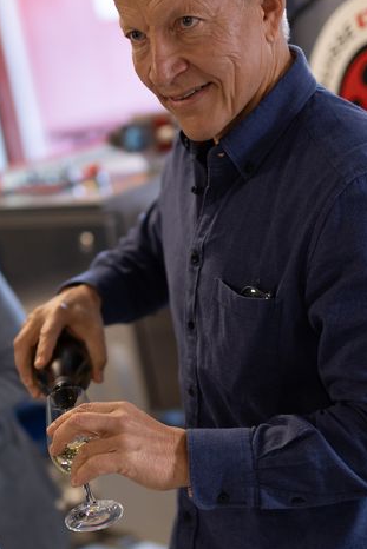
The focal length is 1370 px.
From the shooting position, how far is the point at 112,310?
2.16 meters

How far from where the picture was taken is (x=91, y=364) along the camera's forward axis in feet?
6.71

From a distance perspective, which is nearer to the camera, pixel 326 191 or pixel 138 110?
pixel 326 191

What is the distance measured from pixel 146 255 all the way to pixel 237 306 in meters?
0.52

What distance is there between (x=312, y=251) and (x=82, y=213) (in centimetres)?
246

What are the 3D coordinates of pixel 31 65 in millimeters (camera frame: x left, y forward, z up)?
(738, 6712, 1013)

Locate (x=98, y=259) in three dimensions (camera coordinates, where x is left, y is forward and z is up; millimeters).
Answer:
(137, 2219, 24)

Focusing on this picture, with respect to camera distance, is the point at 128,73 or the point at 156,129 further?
the point at 128,73

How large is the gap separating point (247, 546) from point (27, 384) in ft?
1.56

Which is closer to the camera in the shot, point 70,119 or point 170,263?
point 170,263

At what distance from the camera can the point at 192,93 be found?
5.53 ft

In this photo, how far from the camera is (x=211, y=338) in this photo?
69.5 inches

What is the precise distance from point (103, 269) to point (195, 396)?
0.42m

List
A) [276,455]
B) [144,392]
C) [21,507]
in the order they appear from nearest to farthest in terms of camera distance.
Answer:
[276,455] → [21,507] → [144,392]

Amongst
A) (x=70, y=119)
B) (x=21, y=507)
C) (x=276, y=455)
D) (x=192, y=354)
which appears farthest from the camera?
(x=70, y=119)

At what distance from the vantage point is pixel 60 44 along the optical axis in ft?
22.0

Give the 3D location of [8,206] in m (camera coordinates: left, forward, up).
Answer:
(0.55, 4.33, 0.21)

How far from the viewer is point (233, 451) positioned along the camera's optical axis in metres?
1.56

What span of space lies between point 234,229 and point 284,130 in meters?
0.14

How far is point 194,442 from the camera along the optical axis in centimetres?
157

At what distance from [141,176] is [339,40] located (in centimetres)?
131

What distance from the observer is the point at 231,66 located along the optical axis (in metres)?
1.66

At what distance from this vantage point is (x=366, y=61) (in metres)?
2.89
